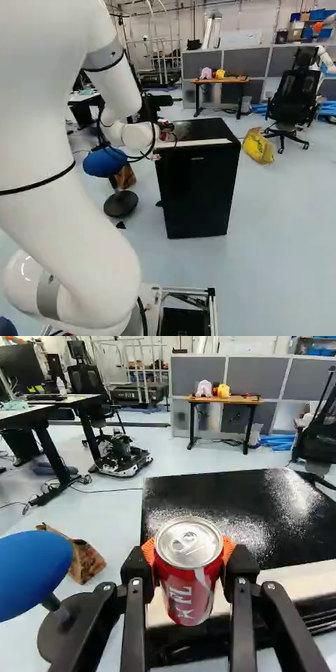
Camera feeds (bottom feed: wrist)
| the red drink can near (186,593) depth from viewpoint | 14.0 centimetres |
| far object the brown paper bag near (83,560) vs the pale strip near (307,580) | the brown paper bag |
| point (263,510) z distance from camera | 38.4 centimetres |
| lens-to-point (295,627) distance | 8.5 centimetres |
